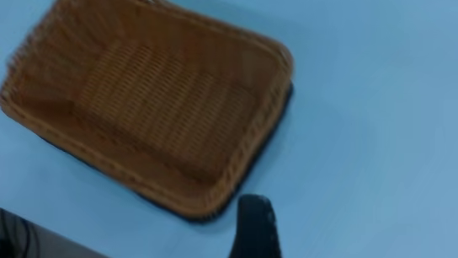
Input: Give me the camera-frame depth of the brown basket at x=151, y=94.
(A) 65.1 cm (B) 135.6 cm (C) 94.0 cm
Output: (A)
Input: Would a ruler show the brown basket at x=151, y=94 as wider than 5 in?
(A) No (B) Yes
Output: (B)
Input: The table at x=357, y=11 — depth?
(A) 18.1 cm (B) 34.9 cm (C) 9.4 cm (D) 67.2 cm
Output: (D)
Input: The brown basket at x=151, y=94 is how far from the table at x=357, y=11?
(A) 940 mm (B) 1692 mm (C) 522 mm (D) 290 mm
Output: (D)
